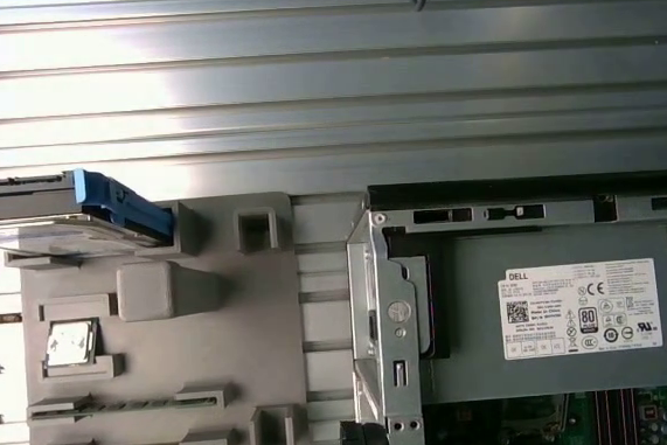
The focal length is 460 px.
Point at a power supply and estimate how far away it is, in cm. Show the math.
Location: (543, 320)
Opposite edges: (547, 227), (560, 391)
Span in pixels = √((560 - 547)² + (391 - 227)²) = 165 px
Real span ≈ 7.8 cm
Depth = focal length · real span / span in pixels = 460 · 7.8 / 165 = 21.7 cm
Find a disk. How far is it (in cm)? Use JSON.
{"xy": [77, 220], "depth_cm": 22.8}
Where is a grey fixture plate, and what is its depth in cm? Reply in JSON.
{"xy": [228, 329], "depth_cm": 36.5}
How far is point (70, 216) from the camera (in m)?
0.220
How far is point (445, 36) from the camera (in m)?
0.386
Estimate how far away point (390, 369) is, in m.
0.201
